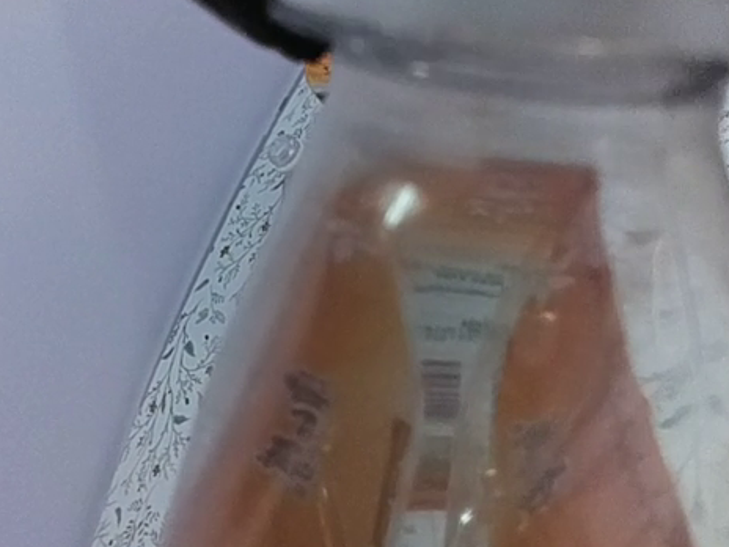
How far is point (x=79, y=82) from where the picture was taken, in cm?
=> roughly 61.5 centimeters
Point (x=49, y=8) is how far from the camera, in cm?
=> roughly 56.5 centimeters
Could you work out the distance between point (x=16, y=466) and point (x=131, y=189), in cm?
=> roughly 39.6 centimeters
Tell me if point (x=51, y=458) is beyond 26 centimeters from the camera. (yes/no)
=> yes
I'd like the distance from the camera to point (x=95, y=387). Report lengths in cm.
=> roughly 64.2 centimeters
Could you estimate how far point (x=131, y=189) is from the camera, in cm?
=> roughly 68.8 centimeters
What distance is point (x=16, y=466) from the camera at, in cm?
=> roughly 54.2 centimeters
Find the distance between point (x=95, y=387) and point (x=49, y=8). Report lengths in cm.
=> roughly 50.5 centimeters
